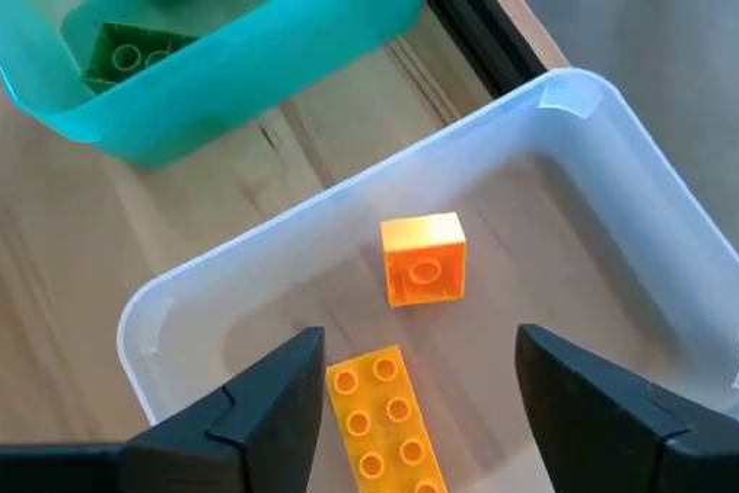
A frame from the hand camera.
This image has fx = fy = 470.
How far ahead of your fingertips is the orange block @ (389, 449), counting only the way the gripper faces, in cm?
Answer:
4.7
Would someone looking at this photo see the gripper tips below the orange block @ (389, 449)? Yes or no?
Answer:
no
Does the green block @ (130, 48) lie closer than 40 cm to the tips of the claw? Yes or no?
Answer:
yes
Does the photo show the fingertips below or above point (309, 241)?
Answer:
below
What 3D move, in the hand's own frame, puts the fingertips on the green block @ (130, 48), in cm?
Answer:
12.9 to the left, then 7.3 up, then 14.7 forward
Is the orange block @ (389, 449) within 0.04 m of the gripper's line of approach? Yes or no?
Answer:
no
